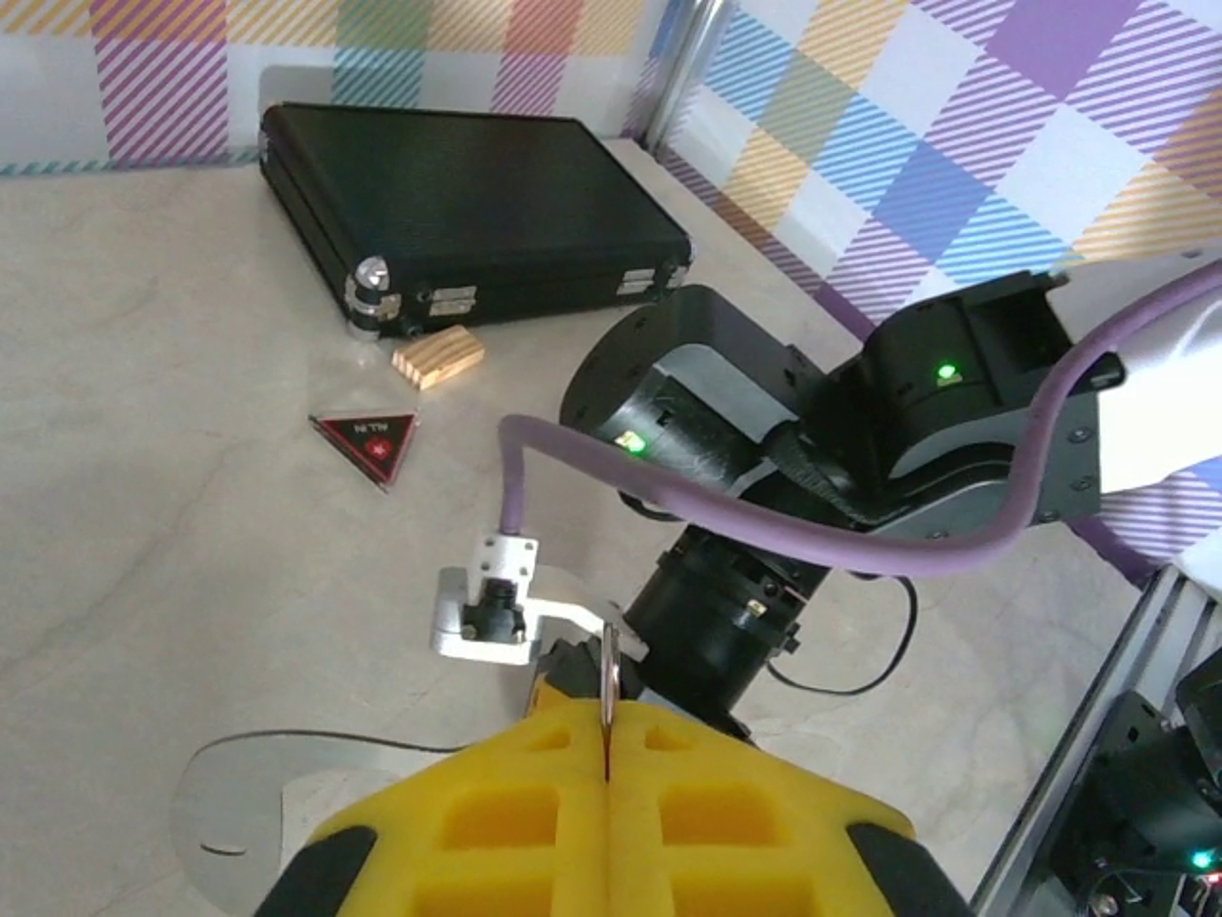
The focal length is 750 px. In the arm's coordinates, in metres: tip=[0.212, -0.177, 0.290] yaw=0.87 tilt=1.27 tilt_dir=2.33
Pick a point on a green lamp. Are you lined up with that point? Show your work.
Green lamp: at (944, 373)
Going straight down, the gripper lands: below the picture
Offset right in the picture ≈ 0.127 m
Offset up in the picture ≈ 0.155 m
Picture right, in the arm's axes = (cos(yaw), sin(yaw)) = (cos(0.87), sin(0.87)) = (0.645, 0.764)
Picture up, in the arm's axes = (-sin(yaw), cos(yaw)) = (-0.764, 0.645)
Move = offset right × picture right + offset up × picture up = 0.127 × (0.645, 0.764) + 0.155 × (-0.764, 0.645) = (-0.037, 0.197) m
Target = tip + move = (0.212, -0.177) + (-0.037, 0.197) = (0.175, 0.020) m
Distance to move = √((-0.037)² + 0.197²) = 0.200 m
Lined up (within 0.02 m)? 0.200 ≥ 0.02, so no
